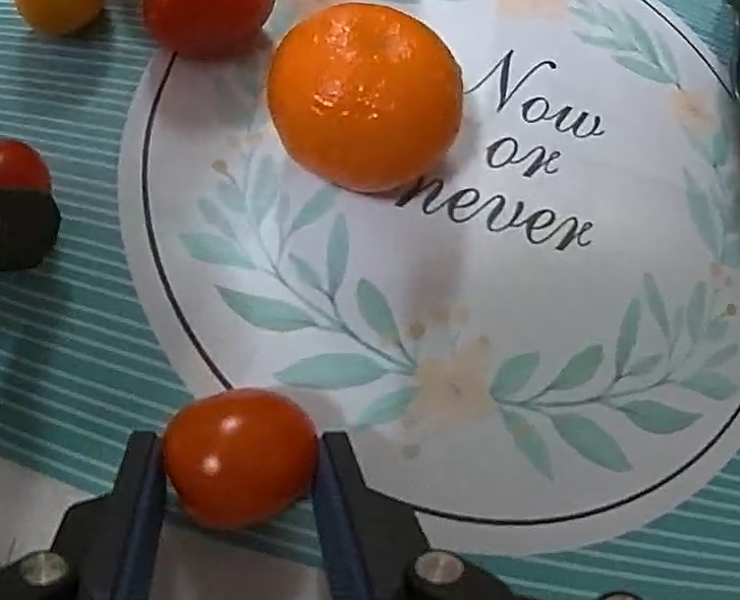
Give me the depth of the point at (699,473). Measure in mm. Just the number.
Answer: 136
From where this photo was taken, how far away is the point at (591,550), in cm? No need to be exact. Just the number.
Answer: 13
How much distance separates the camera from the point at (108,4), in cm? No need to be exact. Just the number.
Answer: 17
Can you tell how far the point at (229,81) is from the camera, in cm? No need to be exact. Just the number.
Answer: 16
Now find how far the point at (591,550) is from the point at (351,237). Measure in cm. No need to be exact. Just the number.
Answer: 9
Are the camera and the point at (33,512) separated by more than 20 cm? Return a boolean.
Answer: False
